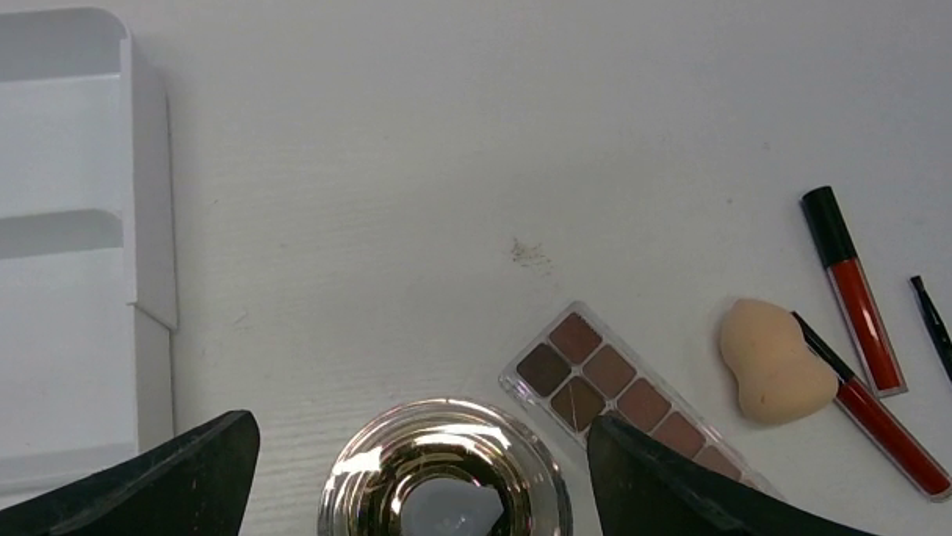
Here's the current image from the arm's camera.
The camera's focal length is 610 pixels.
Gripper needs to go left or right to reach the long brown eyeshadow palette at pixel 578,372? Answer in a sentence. The lateral correction needed for the long brown eyeshadow palette at pixel 578,372 is to the right.
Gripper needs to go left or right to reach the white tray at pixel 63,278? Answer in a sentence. The lateral correction needed for the white tray at pixel 63,278 is to the left.
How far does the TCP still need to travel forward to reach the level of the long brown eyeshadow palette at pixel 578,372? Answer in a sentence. Moving straight along its axis, the tool tip reaches the level of the long brown eyeshadow palette at pixel 578,372 after 8.5 centimetres.
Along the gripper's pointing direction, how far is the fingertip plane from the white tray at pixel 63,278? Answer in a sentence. The approach depth from the fingertips to the white tray at pixel 63,278 is about 11.2 centimetres.
